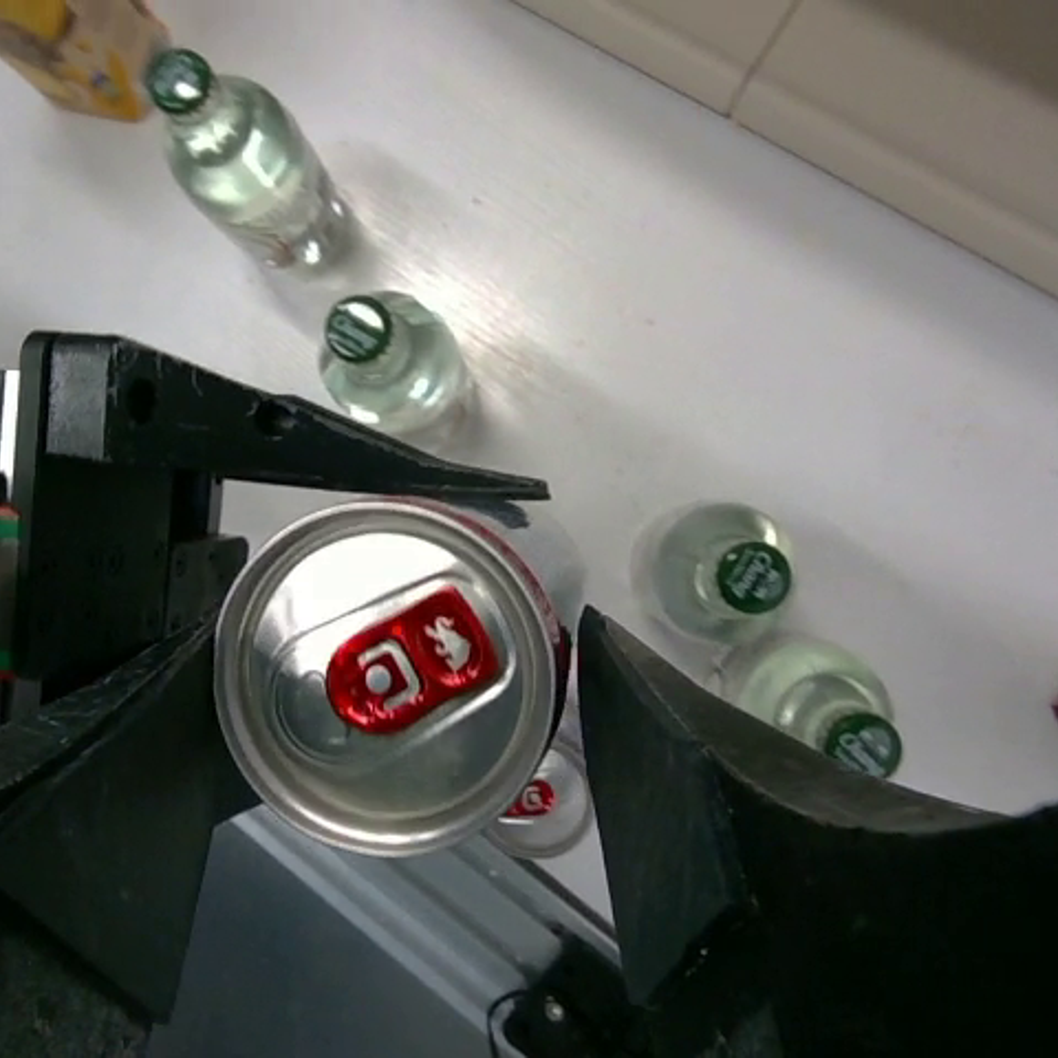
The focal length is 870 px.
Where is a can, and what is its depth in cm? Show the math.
Pixel: (391, 662)
Edge pixels: (391, 499), (391, 854)
Size in pixels = 854 - 499 = 355 px
Physical size ~ 5.2 cm
Depth = focal length * physical size / size in pixels = 870 * 5.2 / 355 = 12.7 cm
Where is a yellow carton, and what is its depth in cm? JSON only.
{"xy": [82, 49], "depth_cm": 46.7}
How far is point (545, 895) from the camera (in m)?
0.491
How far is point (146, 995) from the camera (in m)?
0.105
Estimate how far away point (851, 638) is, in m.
0.472
